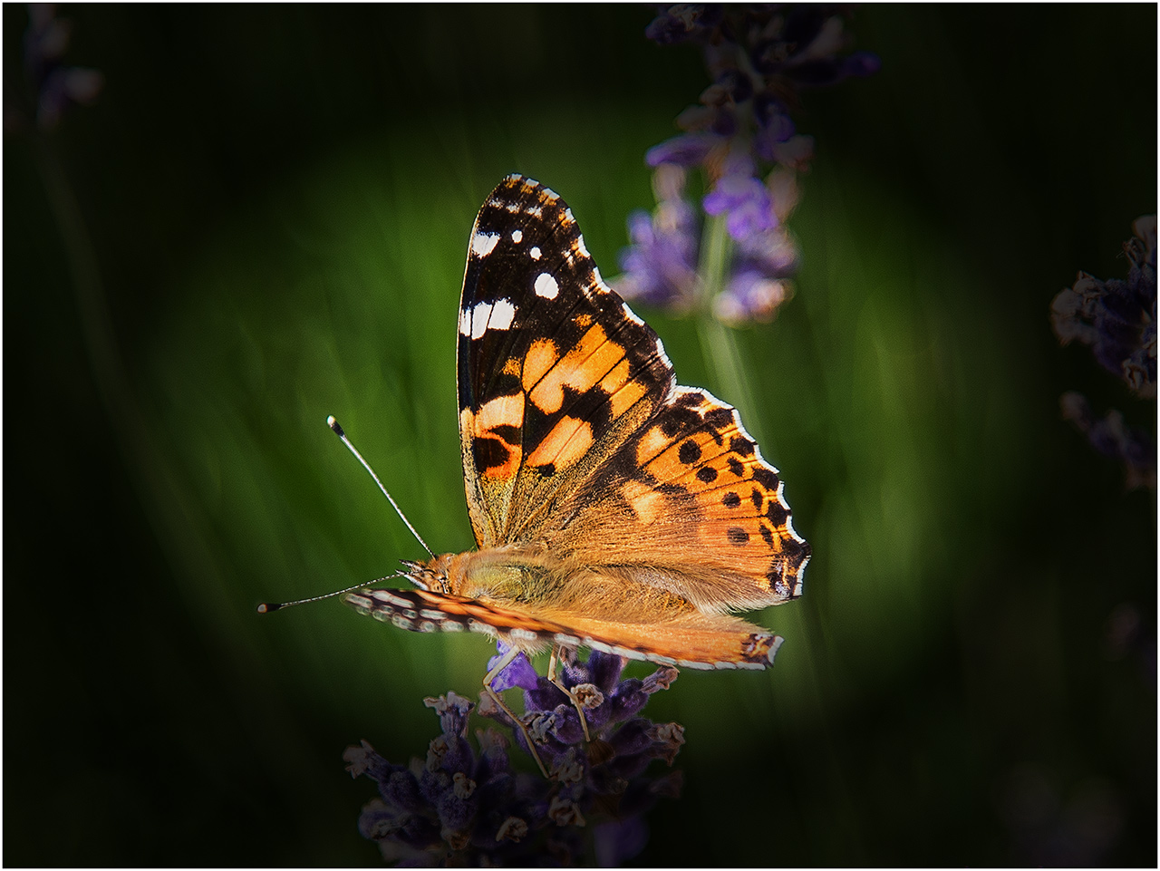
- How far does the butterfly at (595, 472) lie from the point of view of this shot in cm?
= 9.6
